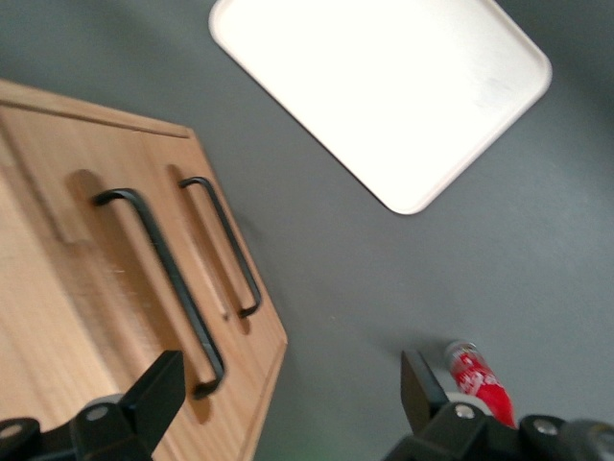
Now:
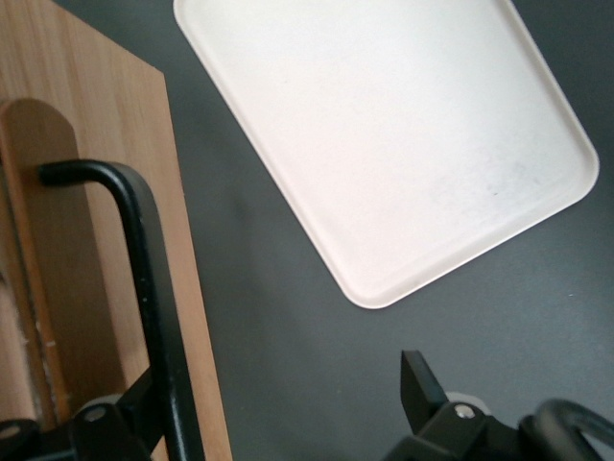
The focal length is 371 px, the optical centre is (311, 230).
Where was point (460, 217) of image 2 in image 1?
[458, 130]
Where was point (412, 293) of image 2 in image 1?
[437, 196]
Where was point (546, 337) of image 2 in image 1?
[544, 201]
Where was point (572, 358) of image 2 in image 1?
[566, 211]
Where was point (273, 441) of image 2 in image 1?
[363, 336]
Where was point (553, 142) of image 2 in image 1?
[512, 56]
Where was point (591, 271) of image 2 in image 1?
[564, 143]
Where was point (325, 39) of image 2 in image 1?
[328, 26]
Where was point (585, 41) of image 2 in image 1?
out of view
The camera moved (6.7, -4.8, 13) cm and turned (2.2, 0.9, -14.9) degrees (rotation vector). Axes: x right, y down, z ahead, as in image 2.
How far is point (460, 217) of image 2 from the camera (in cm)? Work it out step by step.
Match in image 1: (458, 130)
Lens distortion: small
With the camera's turn undone = (458, 130) rotated by (-2.2, -0.9, 14.9) degrees = (469, 185)
Parallax in y = 185 - 217 = -32 px
Pixels from centre = 185 - 230 = -45 px
Depth = (focal length * move down - pixels from centre * move ahead) / parallax = (371 * (-4.8) - (-45) * 13) / (-32) = (-1780.8 - (-585)) / (-32) = -1195.8 / (-32) = 37.4 cm
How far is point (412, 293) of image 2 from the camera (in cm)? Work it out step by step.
Match in image 1: (437, 196)
Lens distortion: small
With the camera's turn undone = (437, 196) rotated by (-2.2, -0.9, 14.9) degrees = (433, 243)
Parallax in y = 243 - 293 = -50 px
Pixels from centre = 243 - 230 = 13 px
Depth = (focal length * move down - pixels from centre * move ahead) / parallax = (371 * (-4.8) - 13 * 13) / (-50) = (-1780.8 - 169) / (-50) = -1949.8 / (-50) = 39.0 cm
